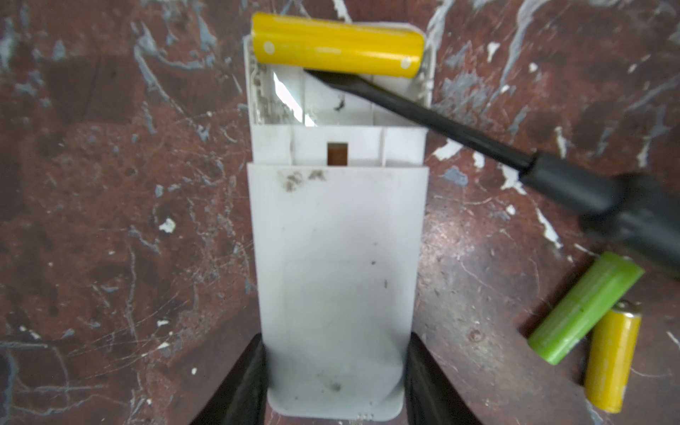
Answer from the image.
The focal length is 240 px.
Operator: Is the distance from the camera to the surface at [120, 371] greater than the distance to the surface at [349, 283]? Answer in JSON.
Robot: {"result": true}
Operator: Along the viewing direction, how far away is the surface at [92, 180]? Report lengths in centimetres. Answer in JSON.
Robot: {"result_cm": 8.8}
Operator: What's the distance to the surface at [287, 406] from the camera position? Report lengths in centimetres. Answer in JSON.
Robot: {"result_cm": 9.0}
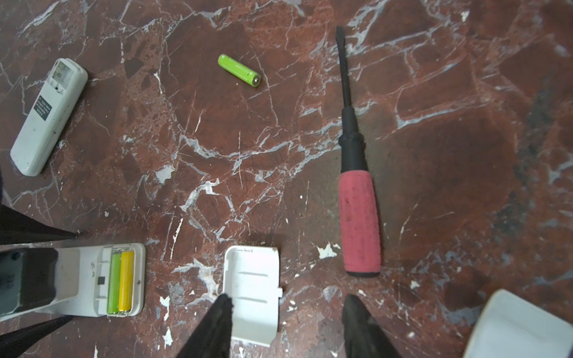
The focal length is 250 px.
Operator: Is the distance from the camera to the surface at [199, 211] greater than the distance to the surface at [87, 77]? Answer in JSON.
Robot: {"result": false}
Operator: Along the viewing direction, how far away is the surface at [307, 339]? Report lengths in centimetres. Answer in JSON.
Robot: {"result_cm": 16.2}
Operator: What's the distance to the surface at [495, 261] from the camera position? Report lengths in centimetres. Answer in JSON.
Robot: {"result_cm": 13.4}
